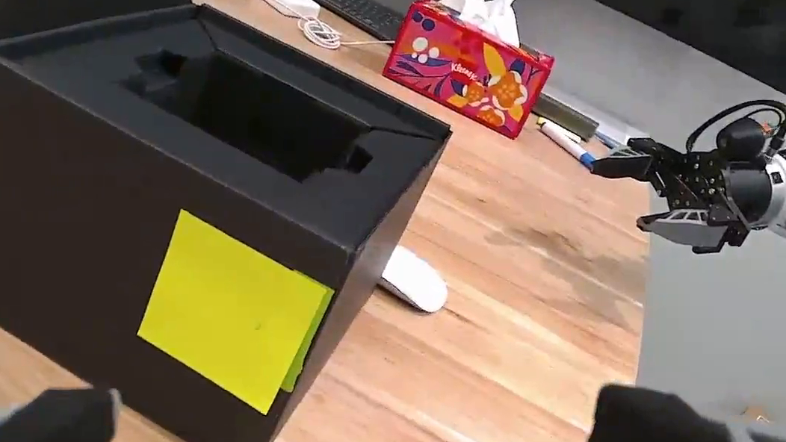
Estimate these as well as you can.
Input: Which edge of the photo, left or right, is the yellow-green sticky note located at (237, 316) farther from?
Output: Right.
Input: If someone who confuses left with right were asked to point at the object on the left here, which would they point at, the mouse or the yellow-green sticky note?
Output: The mouse.
Input: Under the rule 'ignore the mouse unless it is the farther of it and the yellow-green sticky note from the lens', is the mouse ignored?
Output: No.
